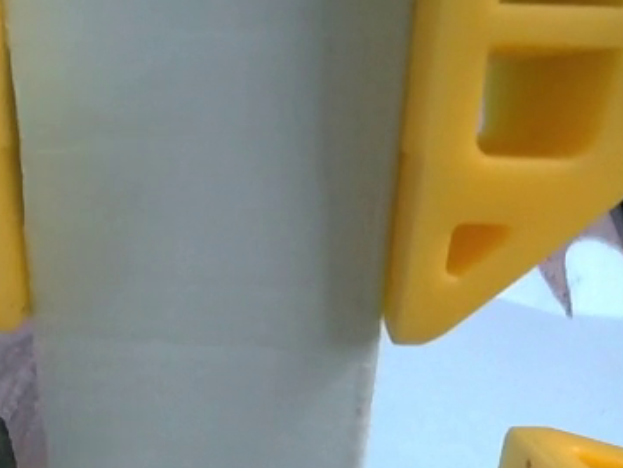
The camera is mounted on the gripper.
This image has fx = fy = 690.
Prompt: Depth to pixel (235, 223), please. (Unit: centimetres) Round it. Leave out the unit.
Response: 7

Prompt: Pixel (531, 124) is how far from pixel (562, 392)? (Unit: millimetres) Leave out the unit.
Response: 234

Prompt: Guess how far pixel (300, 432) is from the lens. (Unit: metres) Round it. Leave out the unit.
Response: 0.08

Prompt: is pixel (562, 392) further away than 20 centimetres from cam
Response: yep

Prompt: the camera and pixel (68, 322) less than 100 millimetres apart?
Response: yep

